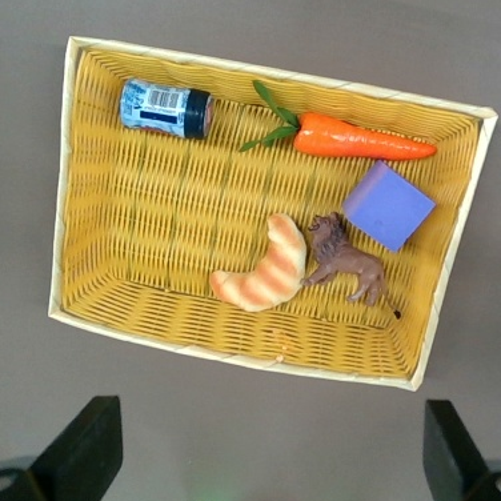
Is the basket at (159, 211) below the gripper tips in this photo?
no
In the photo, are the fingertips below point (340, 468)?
no
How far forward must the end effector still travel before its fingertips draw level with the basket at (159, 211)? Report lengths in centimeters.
39.7 cm
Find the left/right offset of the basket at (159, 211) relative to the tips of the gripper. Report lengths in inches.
left: 5.9 in
